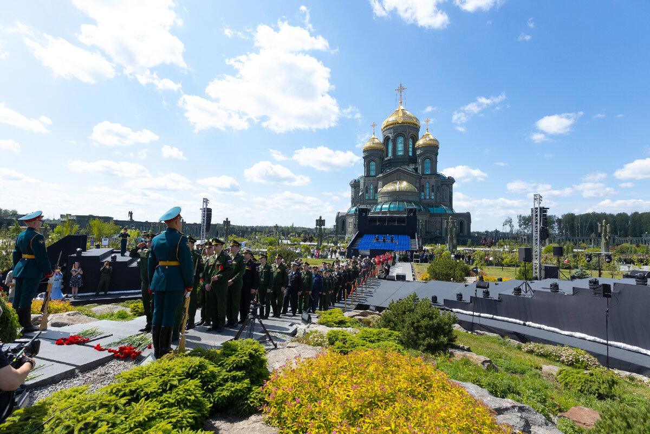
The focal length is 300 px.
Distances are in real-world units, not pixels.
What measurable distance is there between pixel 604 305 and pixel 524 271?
12239mm

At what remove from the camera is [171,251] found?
158 inches

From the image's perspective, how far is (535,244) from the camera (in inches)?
703

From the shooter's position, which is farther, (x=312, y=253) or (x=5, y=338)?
(x=312, y=253)

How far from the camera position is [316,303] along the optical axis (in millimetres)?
11602

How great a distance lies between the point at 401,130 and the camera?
70875 mm

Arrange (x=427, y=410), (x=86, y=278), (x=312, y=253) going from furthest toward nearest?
1. (x=312, y=253)
2. (x=86, y=278)
3. (x=427, y=410)

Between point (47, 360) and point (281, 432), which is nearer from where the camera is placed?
point (281, 432)

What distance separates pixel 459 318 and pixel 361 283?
6.50 metres

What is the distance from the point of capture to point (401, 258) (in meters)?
35.6

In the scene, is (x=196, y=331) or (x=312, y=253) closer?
(x=196, y=331)

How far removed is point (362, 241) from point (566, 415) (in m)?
35.6

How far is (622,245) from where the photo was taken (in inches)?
1869

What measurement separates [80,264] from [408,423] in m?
15.2

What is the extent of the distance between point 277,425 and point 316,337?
295 cm

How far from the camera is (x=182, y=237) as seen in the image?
4094 millimetres

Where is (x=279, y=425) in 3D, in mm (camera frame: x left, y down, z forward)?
(422, 1937, 2779)

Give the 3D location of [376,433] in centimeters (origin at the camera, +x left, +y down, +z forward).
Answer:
(-40, 167, 230)

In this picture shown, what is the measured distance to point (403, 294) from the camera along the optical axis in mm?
16016

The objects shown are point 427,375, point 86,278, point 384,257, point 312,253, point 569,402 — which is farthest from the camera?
point 312,253

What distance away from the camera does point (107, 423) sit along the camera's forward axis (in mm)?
2203

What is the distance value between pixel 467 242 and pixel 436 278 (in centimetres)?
4894

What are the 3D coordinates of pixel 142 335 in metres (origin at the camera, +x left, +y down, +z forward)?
(3.08, 1.99, 5.02)
